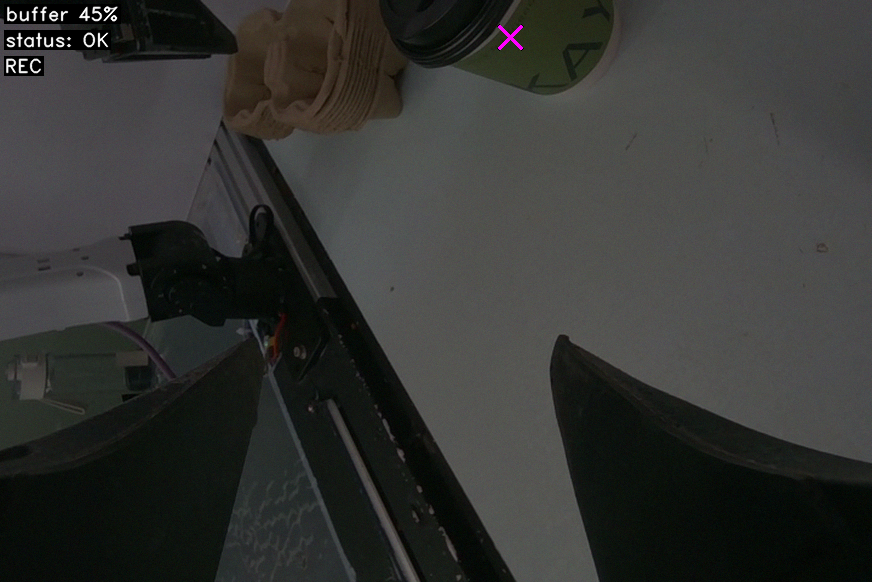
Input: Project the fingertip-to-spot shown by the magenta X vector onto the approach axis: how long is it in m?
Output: 0.159 m
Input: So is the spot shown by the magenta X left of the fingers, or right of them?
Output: Right
